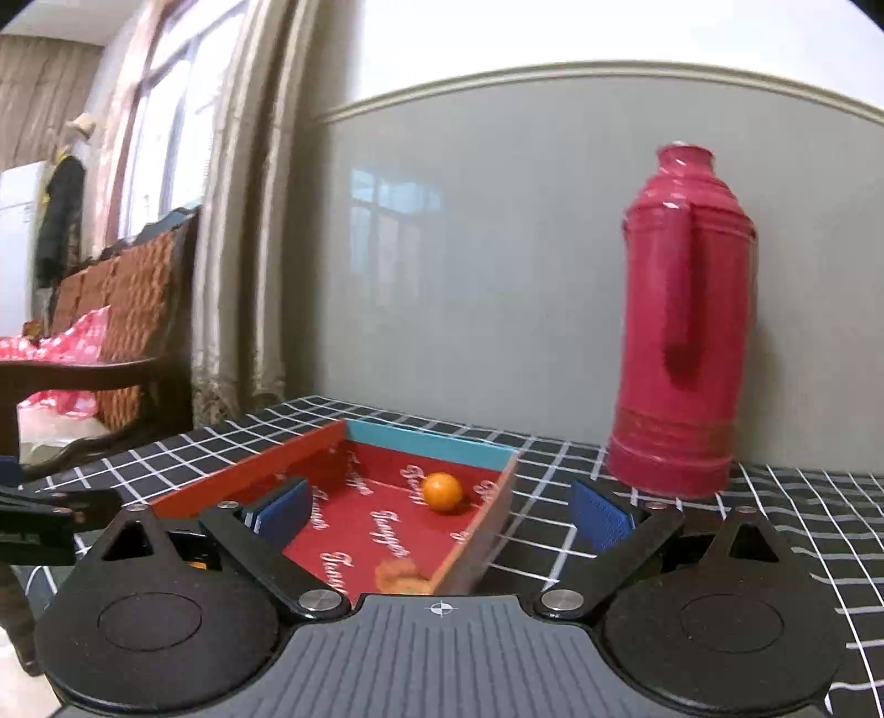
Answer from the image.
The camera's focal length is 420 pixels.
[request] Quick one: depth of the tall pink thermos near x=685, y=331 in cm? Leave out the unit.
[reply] 29.9
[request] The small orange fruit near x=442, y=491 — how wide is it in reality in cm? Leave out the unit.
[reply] 3.1
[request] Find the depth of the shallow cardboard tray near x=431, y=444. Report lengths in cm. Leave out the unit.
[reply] 34.6
